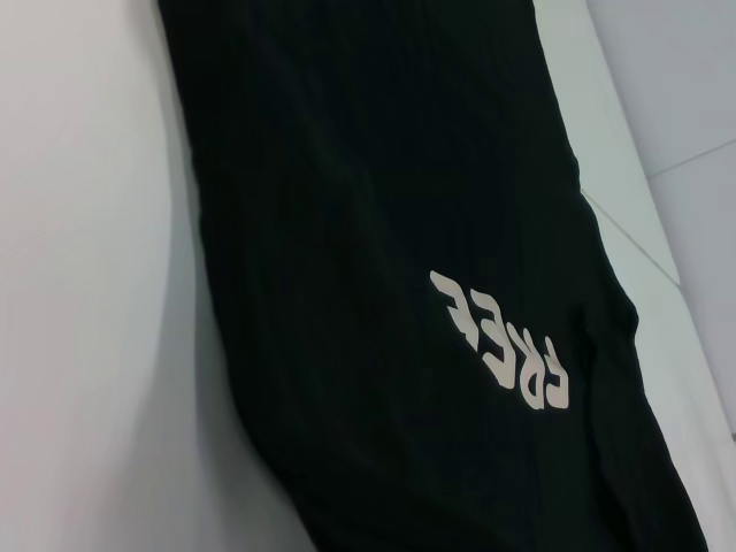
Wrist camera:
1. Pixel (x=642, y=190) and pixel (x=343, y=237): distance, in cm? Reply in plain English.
From pixel (x=642, y=190) to pixel (x=343, y=237) it is 80.9 centimetres.
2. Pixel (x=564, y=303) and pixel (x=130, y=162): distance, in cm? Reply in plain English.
From pixel (x=564, y=303) to pixel (x=130, y=162) it is 36.4 centimetres.
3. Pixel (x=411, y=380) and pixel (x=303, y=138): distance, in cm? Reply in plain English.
From pixel (x=411, y=380) to pixel (x=303, y=138) it is 10.5 centimetres.
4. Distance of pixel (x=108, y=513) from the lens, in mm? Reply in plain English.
Along the camera's viewing axis, pixel (x=108, y=513) is 168 millimetres out.
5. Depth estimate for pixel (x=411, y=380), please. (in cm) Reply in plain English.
In camera coordinates, pixel (x=411, y=380) has a depth of 28.4 centimetres.
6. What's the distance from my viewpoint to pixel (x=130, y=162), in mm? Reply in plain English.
From where the picture was taken, pixel (x=130, y=162) is about 214 millimetres away.
